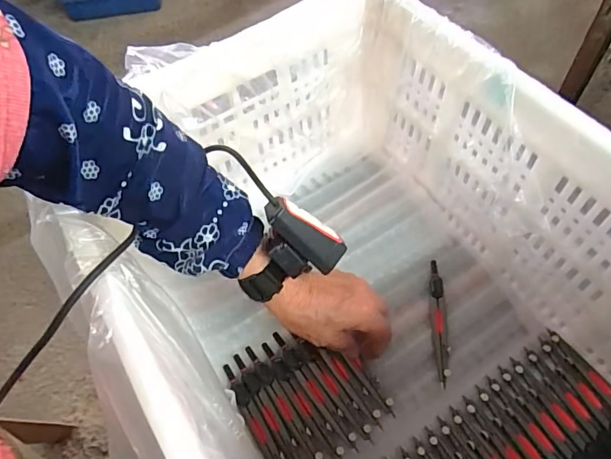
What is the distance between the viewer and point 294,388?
1.442ft

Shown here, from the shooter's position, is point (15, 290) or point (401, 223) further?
point (15, 290)

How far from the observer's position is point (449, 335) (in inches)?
18.07

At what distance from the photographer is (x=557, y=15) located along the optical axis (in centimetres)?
122.3

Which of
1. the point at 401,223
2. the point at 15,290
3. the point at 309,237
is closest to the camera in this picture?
the point at 309,237

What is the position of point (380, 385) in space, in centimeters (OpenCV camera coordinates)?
(7.1, 14.8, 43.8)

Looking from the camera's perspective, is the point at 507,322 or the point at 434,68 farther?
the point at 507,322

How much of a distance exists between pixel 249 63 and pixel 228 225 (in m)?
0.159

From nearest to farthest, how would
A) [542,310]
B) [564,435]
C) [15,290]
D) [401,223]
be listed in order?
[564,435]
[542,310]
[401,223]
[15,290]

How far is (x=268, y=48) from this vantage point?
0.417 m

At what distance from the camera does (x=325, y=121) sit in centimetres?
51.7

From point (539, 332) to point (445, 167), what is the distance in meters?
0.190

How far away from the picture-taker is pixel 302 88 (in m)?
0.465

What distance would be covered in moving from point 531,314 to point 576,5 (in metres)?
1.105

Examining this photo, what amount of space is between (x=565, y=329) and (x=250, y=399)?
31.2 cm

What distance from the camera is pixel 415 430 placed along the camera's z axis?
0.420 metres

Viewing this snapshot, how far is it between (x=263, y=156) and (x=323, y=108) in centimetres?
8.4

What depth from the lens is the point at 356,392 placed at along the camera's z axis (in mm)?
434

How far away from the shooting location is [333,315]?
38.5cm

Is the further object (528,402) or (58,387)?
(58,387)

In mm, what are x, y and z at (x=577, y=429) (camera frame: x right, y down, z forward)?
(240, 177, 406)

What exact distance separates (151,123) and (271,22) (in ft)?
0.543

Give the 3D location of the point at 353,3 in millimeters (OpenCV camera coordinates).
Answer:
(45, -211, 429)
